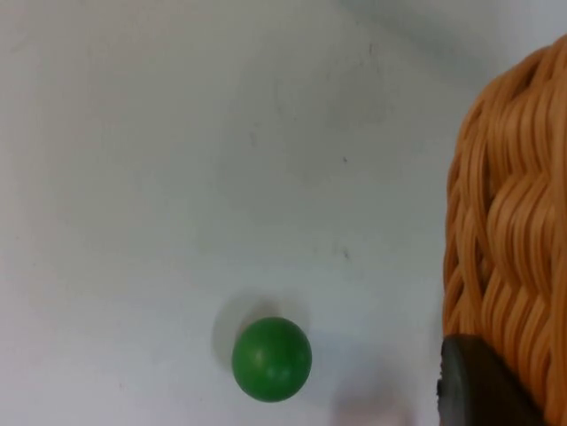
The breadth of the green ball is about 1.6 in.
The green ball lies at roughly 10.9 in from the camera.
